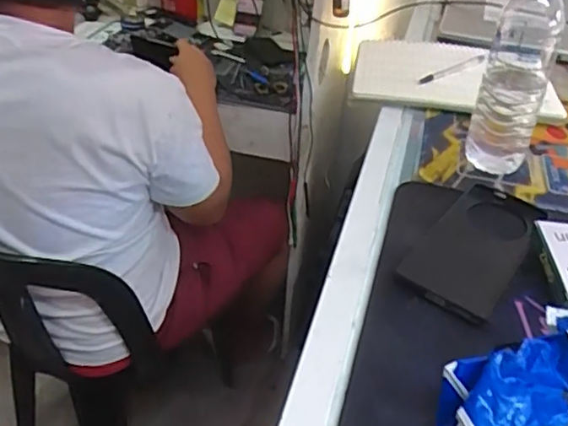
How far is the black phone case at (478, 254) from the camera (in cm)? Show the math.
Edges: (504, 193), (435, 304)
Actual span: about 11.2 cm
Span in pixels = sqrt((504 - 435)^2 + (304 - 193)^2) = 131 px
Focal length: about 610 px
Depth = focal length * actual span / span in pixels = 610 * 11.2 / 131 = 52.2 cm
